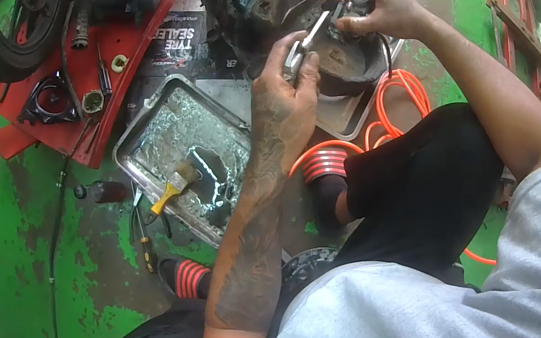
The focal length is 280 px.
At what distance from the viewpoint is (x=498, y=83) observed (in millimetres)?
233

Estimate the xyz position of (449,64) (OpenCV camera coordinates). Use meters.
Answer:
(0.222, -0.132, 0.287)

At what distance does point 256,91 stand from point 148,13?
1.573 feet

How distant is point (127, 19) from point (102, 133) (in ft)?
0.86

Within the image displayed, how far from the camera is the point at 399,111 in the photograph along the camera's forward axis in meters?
0.77

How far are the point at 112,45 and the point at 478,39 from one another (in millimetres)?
1255

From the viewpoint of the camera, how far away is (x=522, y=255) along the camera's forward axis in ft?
0.51

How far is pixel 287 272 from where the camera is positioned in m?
0.60

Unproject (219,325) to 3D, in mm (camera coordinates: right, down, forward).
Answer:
(-72, 193, 310)

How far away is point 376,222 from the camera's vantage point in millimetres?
418

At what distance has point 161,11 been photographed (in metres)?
0.61

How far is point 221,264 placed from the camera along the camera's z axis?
322 mm

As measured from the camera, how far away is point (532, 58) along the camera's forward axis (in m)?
0.76

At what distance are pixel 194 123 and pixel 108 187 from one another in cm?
28.2

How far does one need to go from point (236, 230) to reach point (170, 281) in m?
0.47

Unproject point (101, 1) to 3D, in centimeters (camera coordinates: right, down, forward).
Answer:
(-42.2, -36.9, 48.9)

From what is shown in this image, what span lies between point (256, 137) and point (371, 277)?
198 mm

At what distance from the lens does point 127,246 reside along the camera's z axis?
686 mm
